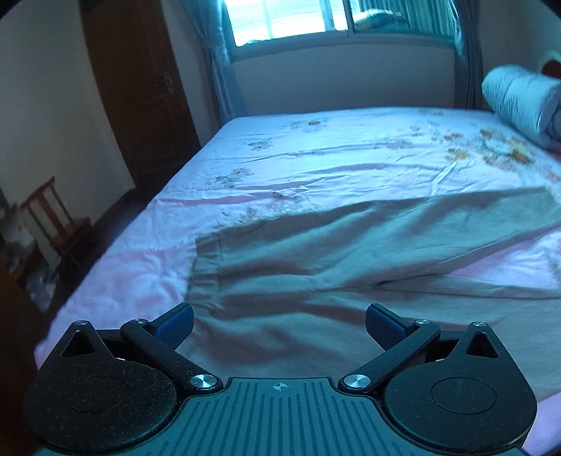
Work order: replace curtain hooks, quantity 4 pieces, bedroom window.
**Question:** How far off is the point seen at <316, 274> from whoever took this picture? Measure in mm.
**Answer:** 386

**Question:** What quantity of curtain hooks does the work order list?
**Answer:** 4 pieces

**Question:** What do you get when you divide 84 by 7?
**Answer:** Dividing 84 by 7 gives 12.

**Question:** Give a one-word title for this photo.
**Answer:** Bedroom

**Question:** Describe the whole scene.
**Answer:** A bed with a pale floral sheet stands by a window with blue curtains, and a grey-blue cloth is spread across it. A dark wooden door and a wooden chair are on the left. The black parts of a gripper show along the bottom edge.

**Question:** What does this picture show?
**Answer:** It shows a gripper's view of a bed with a floral sheet and a grey-blue cloth laid over it.

**Question:** how far the spot at <126, 140> from the dark wooden door seen at <140, 98>
Measure in mm.
**Answer:** 453

